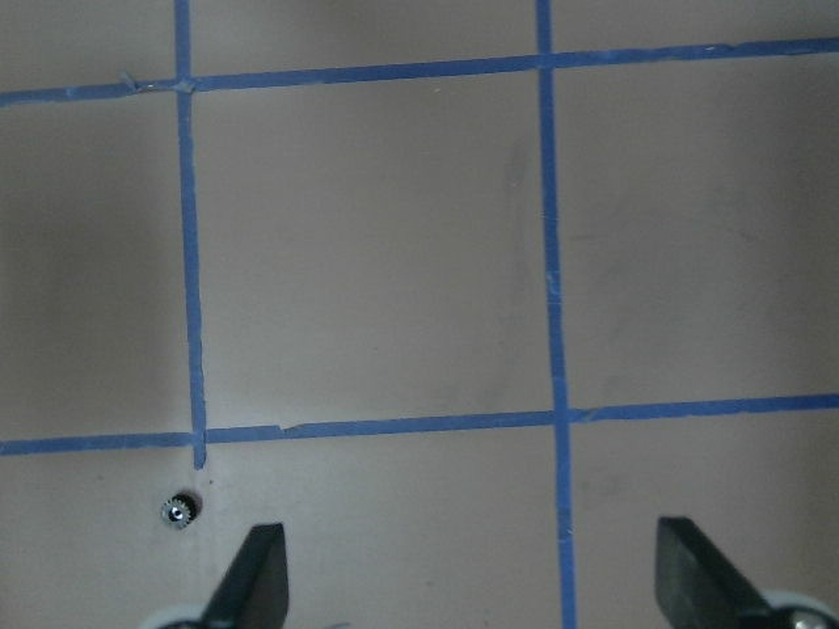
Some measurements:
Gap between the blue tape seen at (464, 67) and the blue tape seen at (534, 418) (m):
0.23
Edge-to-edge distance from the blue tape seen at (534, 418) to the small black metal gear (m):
0.04
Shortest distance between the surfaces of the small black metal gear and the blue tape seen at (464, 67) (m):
0.27
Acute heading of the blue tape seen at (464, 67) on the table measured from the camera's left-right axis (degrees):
3
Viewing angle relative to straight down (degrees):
2
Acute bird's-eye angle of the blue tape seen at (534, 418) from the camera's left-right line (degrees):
3
